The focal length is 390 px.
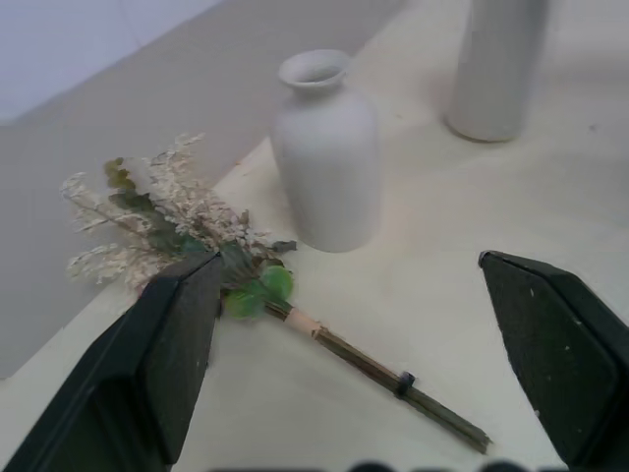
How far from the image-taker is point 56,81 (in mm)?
591

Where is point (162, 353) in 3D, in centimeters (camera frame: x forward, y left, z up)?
(6.6, 2.6, -2.0)

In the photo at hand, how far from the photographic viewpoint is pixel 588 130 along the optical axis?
0.37 meters

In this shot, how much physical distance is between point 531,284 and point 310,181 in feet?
0.65

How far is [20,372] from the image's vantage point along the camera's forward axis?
0.29 metres

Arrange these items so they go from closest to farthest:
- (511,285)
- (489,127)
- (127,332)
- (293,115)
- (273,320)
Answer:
(127,332) < (511,285) < (293,115) < (273,320) < (489,127)

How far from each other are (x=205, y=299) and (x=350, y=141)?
18.5 centimetres

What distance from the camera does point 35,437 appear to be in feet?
0.17

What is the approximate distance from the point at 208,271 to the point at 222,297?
0.19 m

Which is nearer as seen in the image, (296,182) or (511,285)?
(511,285)

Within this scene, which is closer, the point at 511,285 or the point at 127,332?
the point at 127,332

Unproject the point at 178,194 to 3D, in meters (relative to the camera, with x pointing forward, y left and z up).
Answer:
(0.260, 0.092, 0.030)

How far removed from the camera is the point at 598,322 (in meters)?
0.07

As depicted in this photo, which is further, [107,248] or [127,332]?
[107,248]

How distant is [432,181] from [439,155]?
0.04m

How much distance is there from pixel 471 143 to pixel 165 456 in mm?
385

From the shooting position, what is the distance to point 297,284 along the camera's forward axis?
0.30 metres

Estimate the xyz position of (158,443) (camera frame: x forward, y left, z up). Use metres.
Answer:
(0.067, 0.027, -0.036)

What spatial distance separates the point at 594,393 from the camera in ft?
0.21

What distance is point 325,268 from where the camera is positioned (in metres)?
0.31

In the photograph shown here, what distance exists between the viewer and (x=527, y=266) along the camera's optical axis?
0.08m

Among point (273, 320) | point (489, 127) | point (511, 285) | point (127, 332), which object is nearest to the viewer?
point (127, 332)
